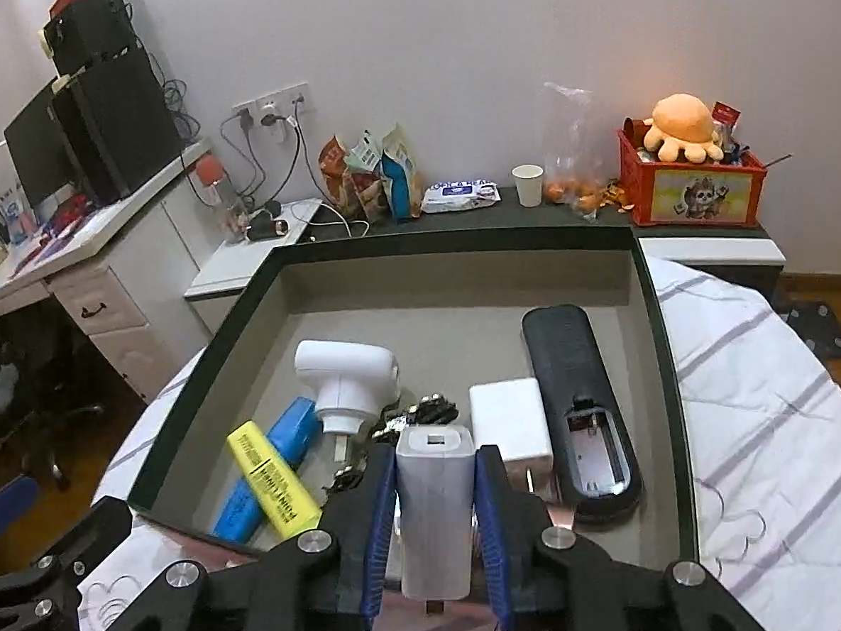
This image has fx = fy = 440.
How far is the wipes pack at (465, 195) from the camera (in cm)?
113.1
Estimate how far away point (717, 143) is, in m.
0.773
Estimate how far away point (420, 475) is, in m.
0.111
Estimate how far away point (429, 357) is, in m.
0.300
